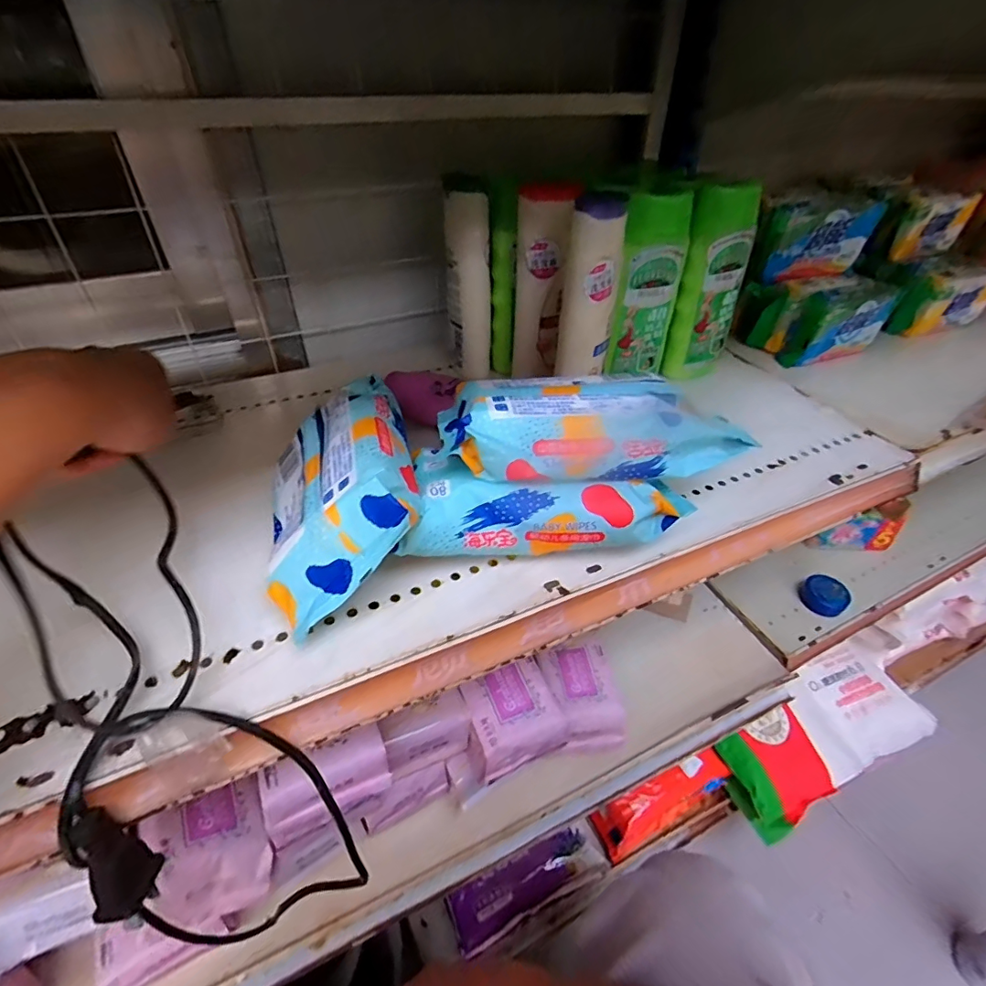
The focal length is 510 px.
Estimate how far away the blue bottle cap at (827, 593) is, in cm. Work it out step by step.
Endpoints: (798, 596), (851, 596)
True span ≈ 6.9 cm
Span in the image = 851 − 798 = 53 px
Depth = focal length × true span / span in the image = 510 × 6.9 / 53 = 66.4 cm
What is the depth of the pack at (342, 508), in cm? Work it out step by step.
Endpoints: (380, 378), (298, 640)
True span ≈ 16.0 cm
Span in the image = √((380 − 298)² + (640 − 378)²) = 275 px
Depth = focal length × true span / span in the image = 510 × 16.0 / 275 = 29.7 cm
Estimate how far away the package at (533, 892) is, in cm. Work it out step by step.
Endpoints: (455, 938), (602, 850)
True span ≈ 21.8 cm
Span in the image = √((602 − 455)² + (938 − 850)²) = 171 px
Depth = focal length × true span / span in the image = 510 × 21.8 / 171 = 65.0 cm
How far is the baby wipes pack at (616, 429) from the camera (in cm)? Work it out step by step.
Endpoints: (442, 450), (754, 440)
True span ≈ 19.1 cm
Span in the image = √((754 − 442)² + (450 − 440)²) = 312 px
Depth = focal length × true span / span in the image = 510 × 19.1 / 312 = 31.2 cm
